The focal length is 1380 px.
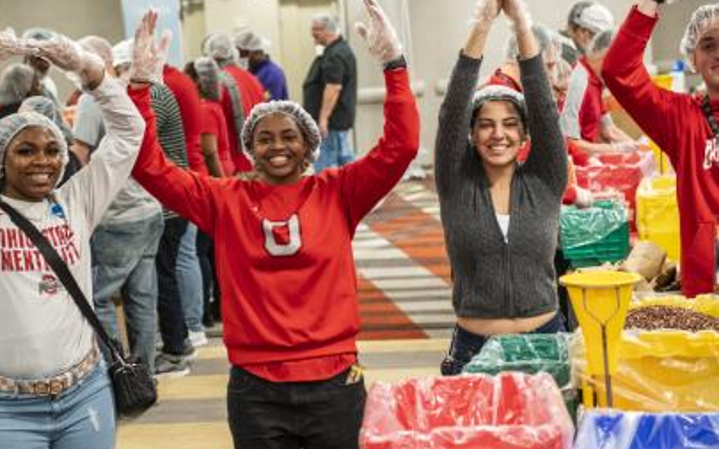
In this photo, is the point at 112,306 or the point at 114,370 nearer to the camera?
the point at 114,370

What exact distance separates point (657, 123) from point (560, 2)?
45.7 feet

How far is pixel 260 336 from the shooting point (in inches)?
145

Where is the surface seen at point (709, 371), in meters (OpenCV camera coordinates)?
(0.80, 0.34, 3.18)

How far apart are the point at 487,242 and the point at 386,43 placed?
65 cm

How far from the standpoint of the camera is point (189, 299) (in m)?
8.50

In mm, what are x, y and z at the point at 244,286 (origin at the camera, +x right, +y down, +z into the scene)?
(-312, 168, 3730)

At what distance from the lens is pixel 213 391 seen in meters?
7.52

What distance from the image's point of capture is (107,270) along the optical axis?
7.12 m

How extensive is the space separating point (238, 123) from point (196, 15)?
7843 mm

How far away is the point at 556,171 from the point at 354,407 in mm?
918

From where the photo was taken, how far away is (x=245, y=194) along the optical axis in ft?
12.5

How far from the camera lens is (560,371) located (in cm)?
313

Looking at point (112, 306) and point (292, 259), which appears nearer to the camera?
point (292, 259)

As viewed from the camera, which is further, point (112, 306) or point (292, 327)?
point (112, 306)

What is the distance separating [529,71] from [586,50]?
3762mm

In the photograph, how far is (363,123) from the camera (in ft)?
55.9

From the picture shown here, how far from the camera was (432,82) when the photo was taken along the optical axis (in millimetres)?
17928

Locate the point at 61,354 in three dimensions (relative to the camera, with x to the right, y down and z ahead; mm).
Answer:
(-815, 354, 3763)

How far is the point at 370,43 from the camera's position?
12.5 feet

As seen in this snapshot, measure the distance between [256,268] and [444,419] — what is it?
1124 millimetres
